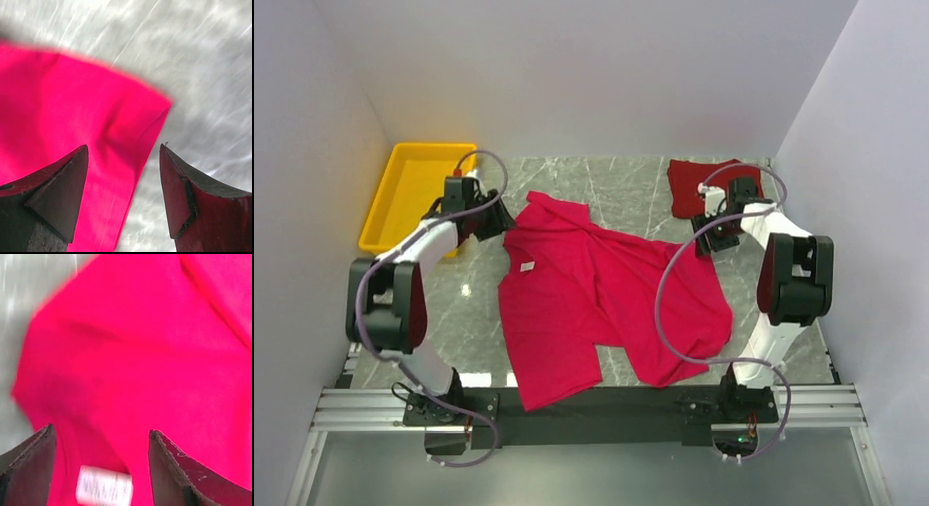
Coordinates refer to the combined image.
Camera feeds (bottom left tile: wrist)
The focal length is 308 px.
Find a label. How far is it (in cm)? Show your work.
Pixel: (105, 490)
Opposite edges: (76, 483), (132, 495)
Size in pixels = sqrt((132 - 76)^2 + (495 - 483)^2) = 57 px
Physical size: about 4.5 cm
Depth = focal length * physical size / size in pixels = 308 * 4.5 / 57 = 24.3 cm
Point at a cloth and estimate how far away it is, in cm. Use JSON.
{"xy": [178, 366], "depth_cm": 26.2}
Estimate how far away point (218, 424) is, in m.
0.30
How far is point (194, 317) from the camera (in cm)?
25.3
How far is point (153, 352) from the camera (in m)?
0.25
